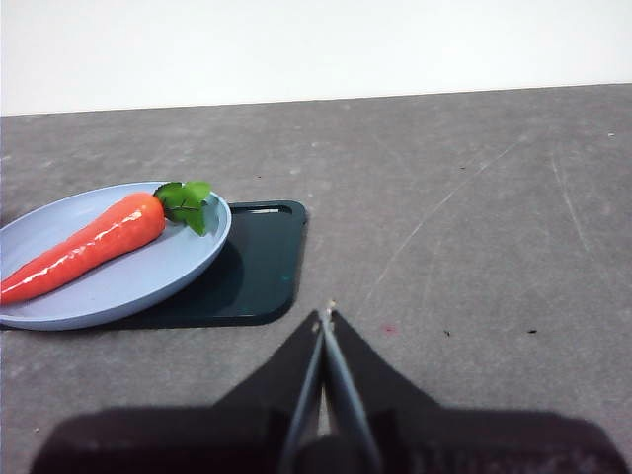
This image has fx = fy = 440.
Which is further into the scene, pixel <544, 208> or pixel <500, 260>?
pixel <544, 208>
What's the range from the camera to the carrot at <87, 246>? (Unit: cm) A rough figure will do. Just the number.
34
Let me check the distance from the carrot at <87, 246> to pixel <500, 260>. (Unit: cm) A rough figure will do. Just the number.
31
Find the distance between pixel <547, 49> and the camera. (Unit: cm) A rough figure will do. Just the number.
67
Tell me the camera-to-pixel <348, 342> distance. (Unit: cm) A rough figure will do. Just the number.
11
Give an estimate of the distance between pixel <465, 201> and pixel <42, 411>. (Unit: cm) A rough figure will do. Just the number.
36
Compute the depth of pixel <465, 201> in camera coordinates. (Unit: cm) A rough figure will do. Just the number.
42
